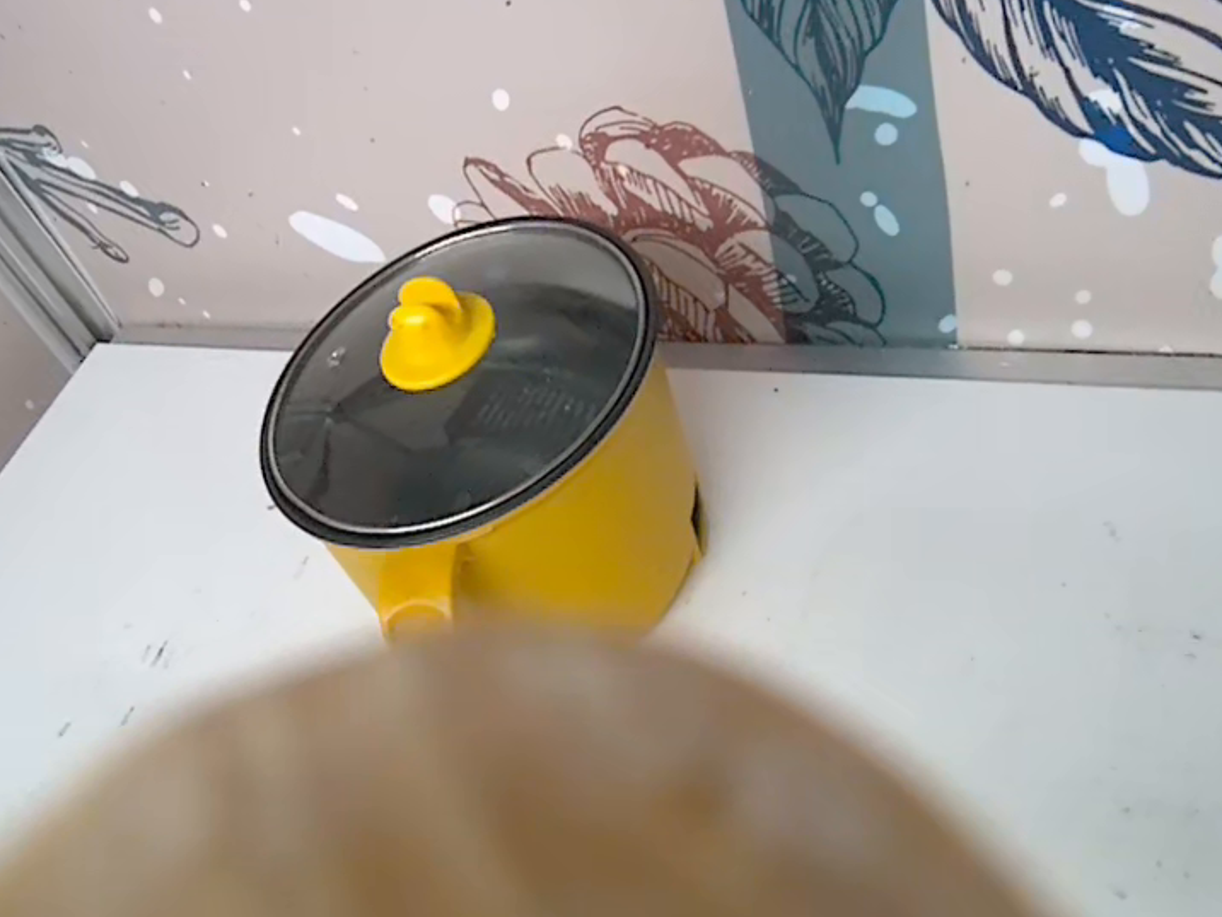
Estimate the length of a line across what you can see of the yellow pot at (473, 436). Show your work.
True span ≈ 17.4 cm
Edge pixels: (263, 431), (679, 425)
Apparent span = √((679 - 263)² + (431 - 425)²) = 416 px
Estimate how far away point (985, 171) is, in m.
0.51
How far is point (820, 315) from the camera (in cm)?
59.6
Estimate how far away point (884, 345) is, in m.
0.59
